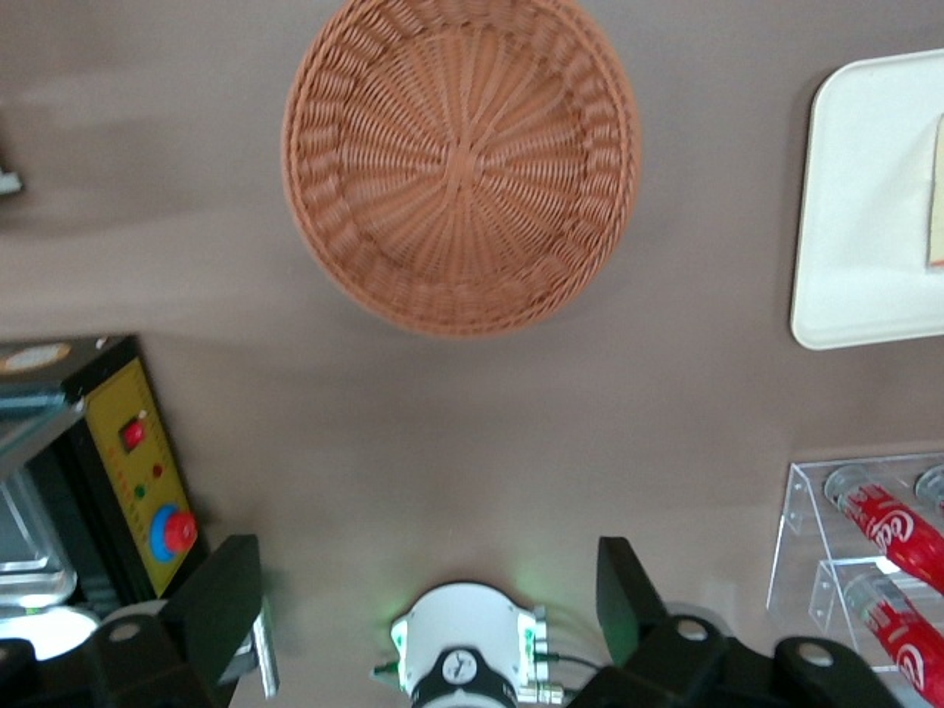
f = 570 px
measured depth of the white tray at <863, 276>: 56 centimetres
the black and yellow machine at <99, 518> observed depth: 52 centimetres
